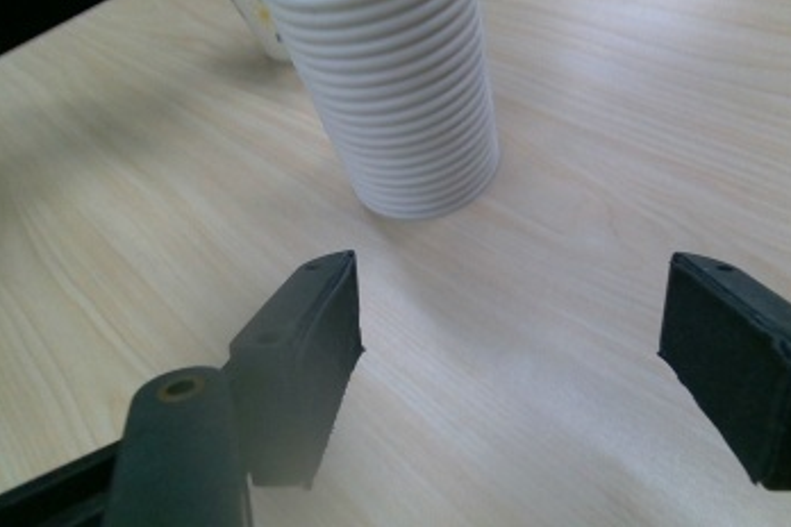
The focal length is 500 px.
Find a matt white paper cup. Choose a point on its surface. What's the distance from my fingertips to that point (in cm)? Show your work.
Where the fingertips would meet: pixel (506, 282), depth ≈ 11.2 cm
Matt white paper cup: pixel (382, 37), depth ≈ 15.2 cm
Ahead = object depth - fingertip depth = 15.2 - 11.2 = 4.0 cm
Right of the fingertips ≈ -3.5 cm
Down from the fingertips ≈ -7.3 cm
Total distance = √(ahead² + right² + down²) = √(4.0² + (-3.5)² + (-7.3)²) = 9.0 cm
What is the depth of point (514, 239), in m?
0.205
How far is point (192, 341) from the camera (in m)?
0.201
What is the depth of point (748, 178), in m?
0.204
